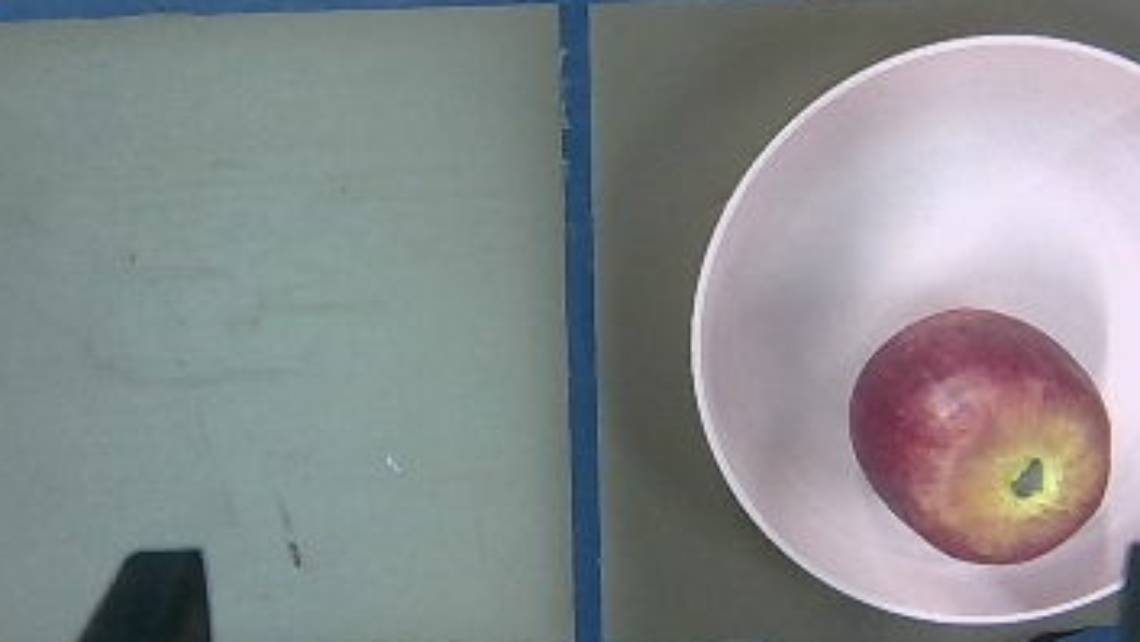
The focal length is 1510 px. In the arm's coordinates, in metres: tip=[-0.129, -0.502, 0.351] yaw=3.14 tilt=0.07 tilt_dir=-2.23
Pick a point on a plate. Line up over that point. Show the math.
Plate: pixel (1012, 162)
Going straight down, the gripper lands at: (564, 178)
Error right in the picture: about 0.149 m
Error up in the picture: about 0.003 m
Picture right, in the arm's axes = (cos(yaw), sin(yaw)) = (cos(3.14), sin(3.14)) = (-1.000, 0.002)
Picture up, in the arm's axes = (-sin(yaw), cos(yaw)) = (-0.002, -1.000)
Move = error right * picture right + error up * picture up = 0.149 * (-1.000, 0.002) + 0.003 * (-0.002, -1.000) = (-0.149, -0.003) m
Goal = tip + move = (-0.129, -0.502) + (-0.149, -0.003) = (-0.278, -0.505) m
Length of the move = sqrt((-0.149)^2 + (-0.003)^2) = 0.149 m
Lined up to begin with (within 0.02 m)? 0.149 >= 0.02, so no
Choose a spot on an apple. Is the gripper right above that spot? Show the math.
Apple: pixel (980, 440)
Going straight down, the gripper lands at: (564, 178)
Error right in the picture: about 0.120 m
Error up in the picture: about -0.072 m
Picture right, in the arm's axes = (cos(yaw), sin(yaw)) = (cos(3.14), sin(3.14)) = (-1.000, 0.002)
Picture up, in the arm's axes = (-sin(yaw), cos(yaw)) = (-0.002, -1.000)
Move = error right * picture right + error up * picture up = 0.120 * (-1.000, 0.002) + (-0.072) * (-0.002, -1.000) = (-0.120, 0.072) m
Goal = tip + move = (-0.129, -0.502) + (-0.120, 0.072) = (-0.249, -0.430) m
Length of the move = sqrt((-0.120)^2 + 0.072^2) = 0.140 m
Lined up (within 0.02 m)? 0.140 >= 0.02, so no
